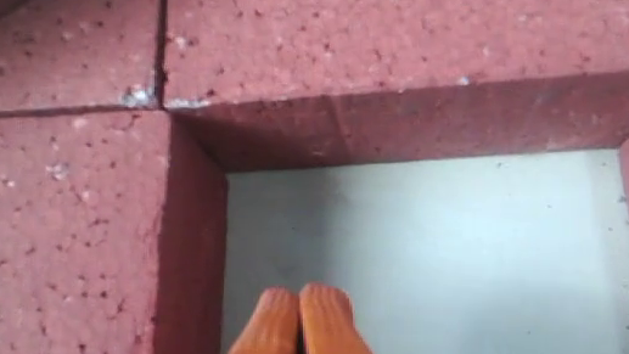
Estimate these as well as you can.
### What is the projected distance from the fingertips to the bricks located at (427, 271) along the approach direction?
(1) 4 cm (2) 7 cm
1

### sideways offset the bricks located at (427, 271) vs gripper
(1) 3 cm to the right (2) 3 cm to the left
1

